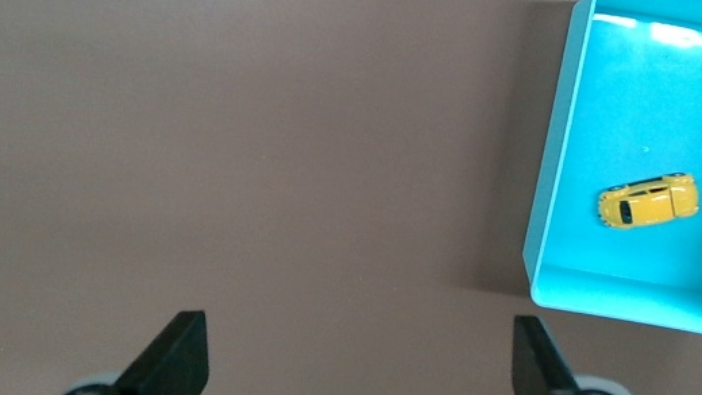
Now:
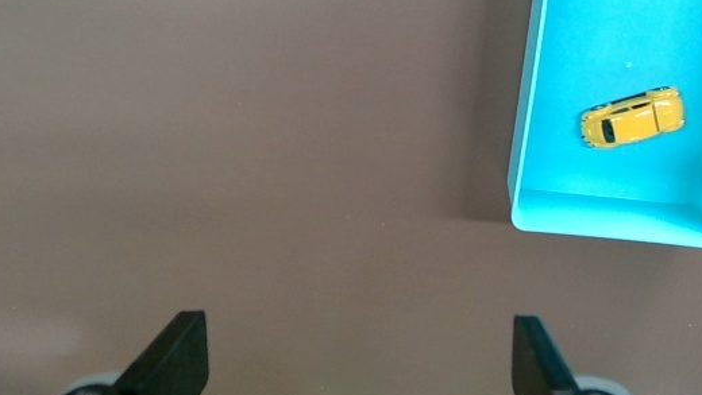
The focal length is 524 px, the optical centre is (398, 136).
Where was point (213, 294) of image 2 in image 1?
[214, 350]
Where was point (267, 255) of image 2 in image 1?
[275, 313]
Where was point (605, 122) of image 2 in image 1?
[623, 203]
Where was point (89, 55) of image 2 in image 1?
[122, 98]
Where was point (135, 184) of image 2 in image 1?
[149, 229]
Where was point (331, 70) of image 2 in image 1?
[359, 132]
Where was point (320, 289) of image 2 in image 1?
[325, 352]
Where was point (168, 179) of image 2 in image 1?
[183, 227]
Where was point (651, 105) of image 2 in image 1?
[668, 190]
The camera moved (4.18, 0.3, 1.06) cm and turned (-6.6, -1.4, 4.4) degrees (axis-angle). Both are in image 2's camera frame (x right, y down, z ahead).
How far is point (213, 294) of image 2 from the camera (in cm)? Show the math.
In image 1: (214, 350)
Lens distortion: small
With the camera's turn undone = (214, 350) rotated by (6.6, 1.4, -4.4) degrees = (249, 293)
Parallax in x = 249 − 213 = 36 px
Pixels from centre = 249 − 398 = -149 px
Depth = (focal length × move right − pixels from centre × move ahead) ÷ parallax = (524 × 4.18 − (-149) × 1.06) ÷ 36 = (2190.32 − (-157.94)) ÷ 36 = 2348.26 ÷ 36 = 65.2 cm
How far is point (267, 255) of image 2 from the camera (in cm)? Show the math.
In image 1: (275, 313)
Lens distortion: small
With the camera's turn undone = (275, 313) rotated by (6.6, 1.4, -4.4) degrees = (303, 255)
Parallax in x = 303 − 267 = 36 px
Pixels from centre = 303 − 398 = -95 px
Depth = (focal length × move right − pixels from centre × move ahead) ÷ parallax = (524 × 4.18 − (-95) × 1.06) ÷ 36 = (2190.32 − (-100.7)) ÷ 36 = 2291.02 ÷ 36 = 63.6 cm
